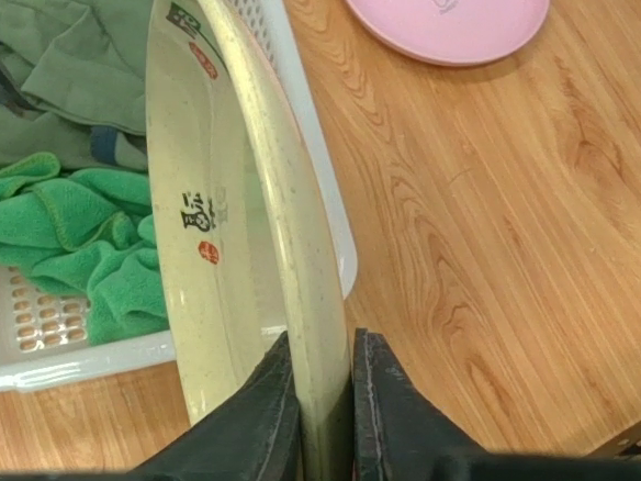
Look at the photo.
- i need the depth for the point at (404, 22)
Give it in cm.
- Maybe 62.8 cm.
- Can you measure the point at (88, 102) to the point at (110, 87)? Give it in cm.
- ~1.9 cm
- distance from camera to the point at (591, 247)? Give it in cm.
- It's about 58.0 cm away.
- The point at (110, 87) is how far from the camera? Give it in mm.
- Close to 504 mm.
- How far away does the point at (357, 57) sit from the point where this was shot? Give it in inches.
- 24.2 in, roughly.
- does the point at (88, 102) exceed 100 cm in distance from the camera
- No.
